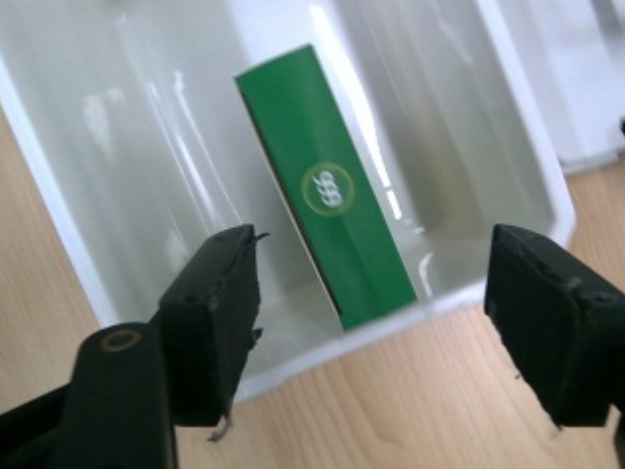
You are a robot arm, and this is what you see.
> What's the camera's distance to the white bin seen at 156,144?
roughly 28.3 cm
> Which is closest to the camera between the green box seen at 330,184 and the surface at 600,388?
the surface at 600,388
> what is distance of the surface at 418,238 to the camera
roughly 27.9 cm
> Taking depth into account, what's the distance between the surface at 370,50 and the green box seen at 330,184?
roughly 17.1 cm
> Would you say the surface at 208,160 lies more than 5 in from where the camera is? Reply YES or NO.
YES
